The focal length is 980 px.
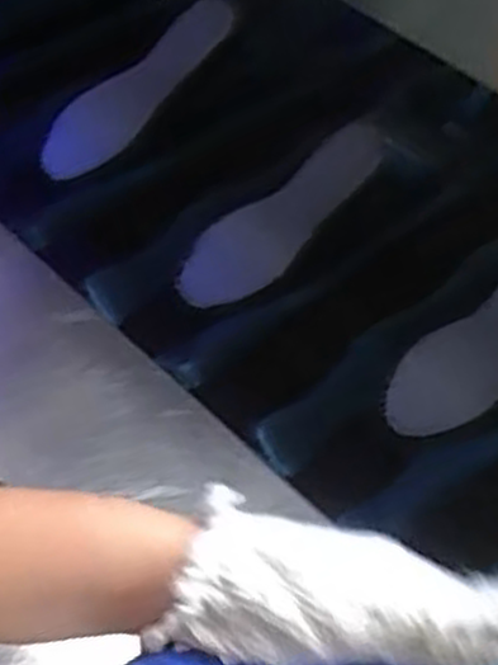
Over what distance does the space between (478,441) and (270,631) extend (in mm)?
467

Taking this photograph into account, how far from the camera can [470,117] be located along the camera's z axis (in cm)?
100.1

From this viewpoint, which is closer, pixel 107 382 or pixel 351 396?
pixel 107 382

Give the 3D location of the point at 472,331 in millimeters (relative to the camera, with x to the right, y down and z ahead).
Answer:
(170, 0, 775)

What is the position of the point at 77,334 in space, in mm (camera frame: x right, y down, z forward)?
(-127, 1, 716)

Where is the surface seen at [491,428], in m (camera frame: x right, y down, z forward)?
(0.178, 0.072, 0.748)

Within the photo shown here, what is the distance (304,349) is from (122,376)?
17.0 cm

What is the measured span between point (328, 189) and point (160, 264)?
157 mm

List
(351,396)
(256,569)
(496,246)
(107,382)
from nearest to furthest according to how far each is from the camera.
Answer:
(256,569), (107,382), (351,396), (496,246)

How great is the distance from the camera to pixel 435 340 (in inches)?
30.65

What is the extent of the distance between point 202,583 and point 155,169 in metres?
0.637

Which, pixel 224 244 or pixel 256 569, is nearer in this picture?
pixel 256 569

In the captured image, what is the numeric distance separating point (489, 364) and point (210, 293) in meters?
0.226

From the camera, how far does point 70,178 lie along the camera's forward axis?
0.894m

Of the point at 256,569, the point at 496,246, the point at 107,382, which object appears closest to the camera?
the point at 256,569

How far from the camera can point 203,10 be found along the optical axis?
3.084ft

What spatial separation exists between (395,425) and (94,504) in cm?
45.7

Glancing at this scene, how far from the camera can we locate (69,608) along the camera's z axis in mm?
337

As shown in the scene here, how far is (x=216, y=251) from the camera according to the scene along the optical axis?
824 millimetres

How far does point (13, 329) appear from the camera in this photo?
71.2cm

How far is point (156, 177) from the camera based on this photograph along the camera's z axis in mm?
903

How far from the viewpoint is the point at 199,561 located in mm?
314

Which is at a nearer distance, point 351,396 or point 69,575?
point 69,575
